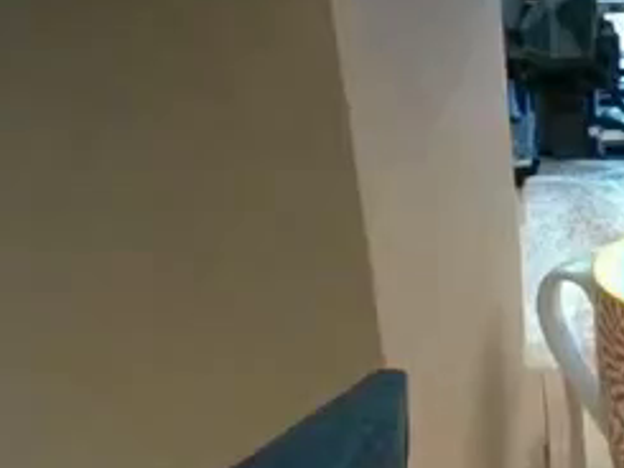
From the lens, the surface at (589, 87) is about 24.7 inches away.
The surface at (467, 408) appears at a camera distance of 9.8 inches.
The segment joining the surface at (184, 296) and the surface at (105, 288) has a length of 0.6 inches.
The camera sees the surface at (617, 204) at a depth of 22.7 inches.
